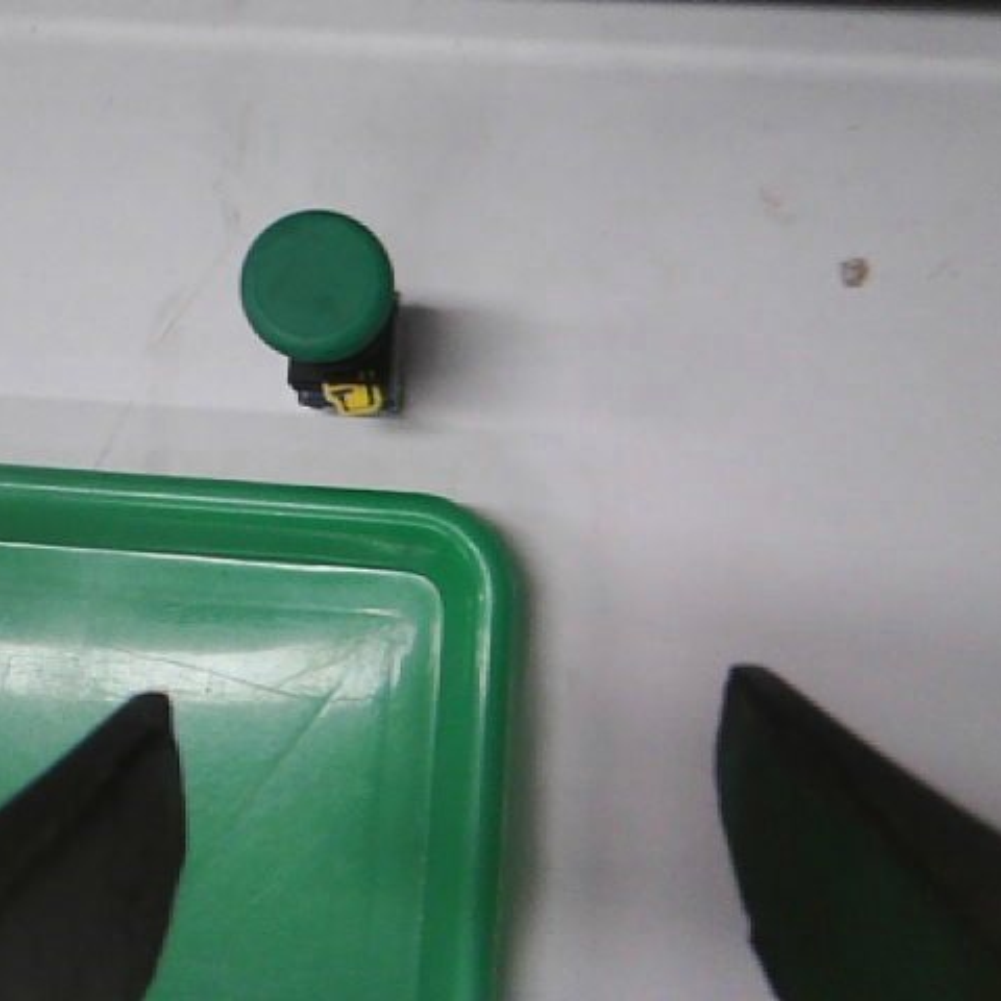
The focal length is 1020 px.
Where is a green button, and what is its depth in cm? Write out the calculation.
Location: (318, 280)
Edge pixels: (242, 286), (393, 286)
Apparent span = 393 - 242 = 151 px
True span: about 3.7 cm
Depth = focal length * true span / apparent span = 1020 * 3.7 / 151 = 25.0 cm
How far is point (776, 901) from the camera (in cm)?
10.6
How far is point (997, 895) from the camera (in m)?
0.071
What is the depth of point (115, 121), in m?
0.346
